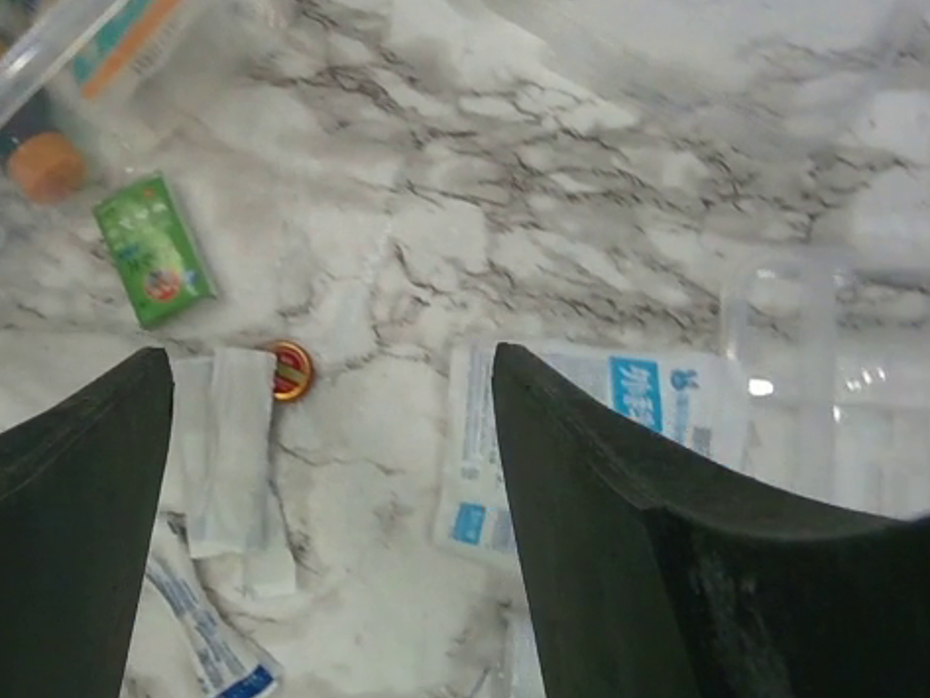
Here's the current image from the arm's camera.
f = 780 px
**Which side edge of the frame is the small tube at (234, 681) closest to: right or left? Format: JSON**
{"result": "left"}

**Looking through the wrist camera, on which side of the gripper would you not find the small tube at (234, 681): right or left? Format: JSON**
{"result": "right"}

